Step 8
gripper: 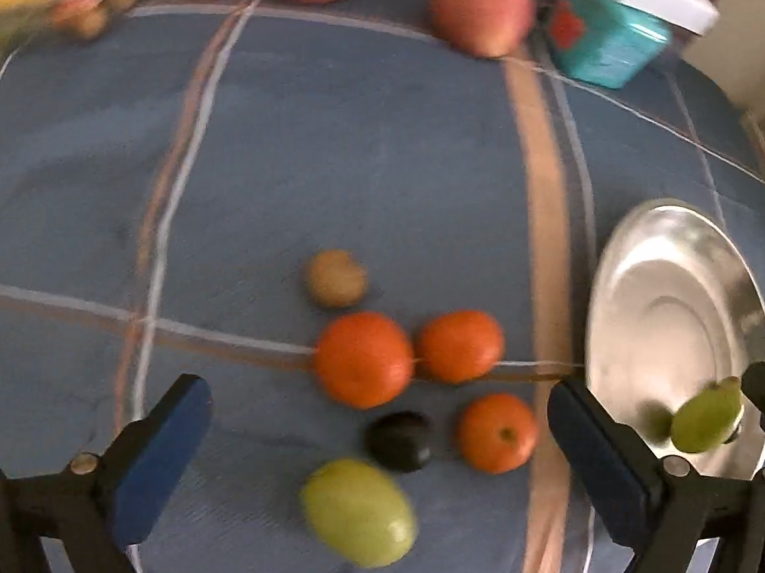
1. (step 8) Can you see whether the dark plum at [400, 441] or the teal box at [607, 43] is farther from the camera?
teal box
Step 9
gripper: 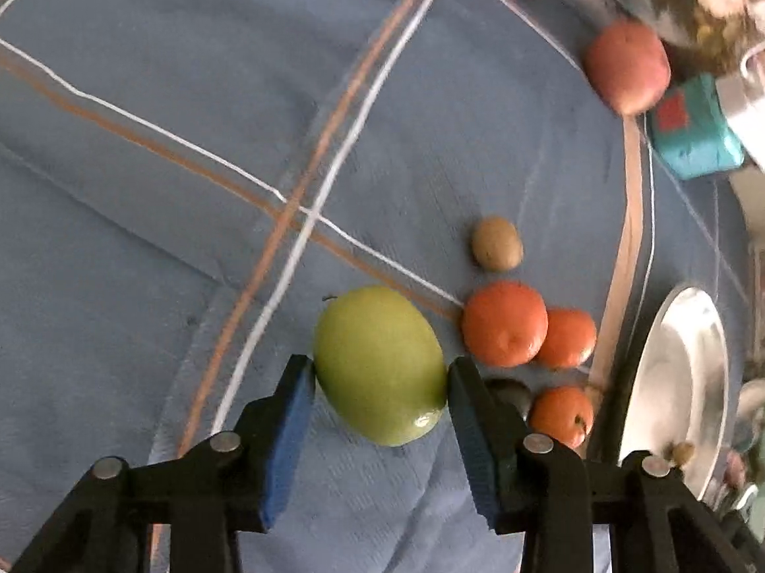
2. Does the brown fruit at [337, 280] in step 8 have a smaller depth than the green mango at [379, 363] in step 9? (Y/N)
N
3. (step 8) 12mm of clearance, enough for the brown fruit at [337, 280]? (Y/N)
N
